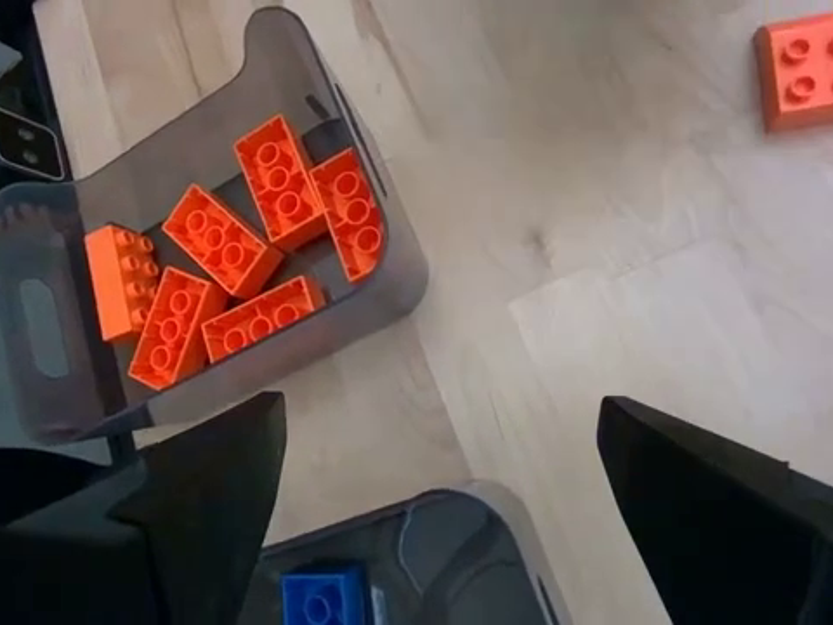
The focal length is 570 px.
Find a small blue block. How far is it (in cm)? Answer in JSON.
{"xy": [321, 596], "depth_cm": 25.4}
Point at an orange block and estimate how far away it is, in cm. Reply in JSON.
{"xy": [813, 49], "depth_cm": 22.3}
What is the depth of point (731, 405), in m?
0.23
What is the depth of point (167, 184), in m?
0.33
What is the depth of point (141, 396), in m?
0.33
